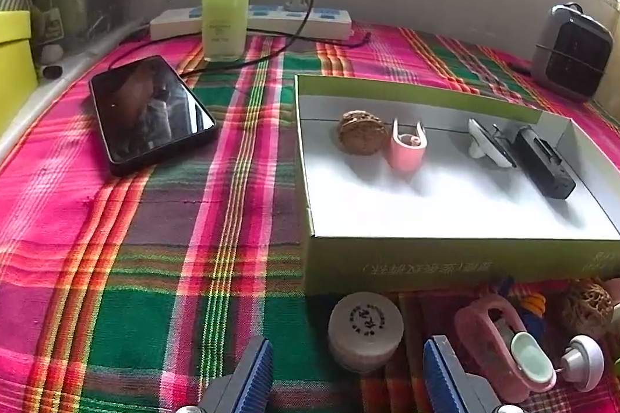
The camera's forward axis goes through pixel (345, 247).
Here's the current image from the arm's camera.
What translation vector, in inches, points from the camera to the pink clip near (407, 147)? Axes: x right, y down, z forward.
[1.4, -2.4, 8.0]
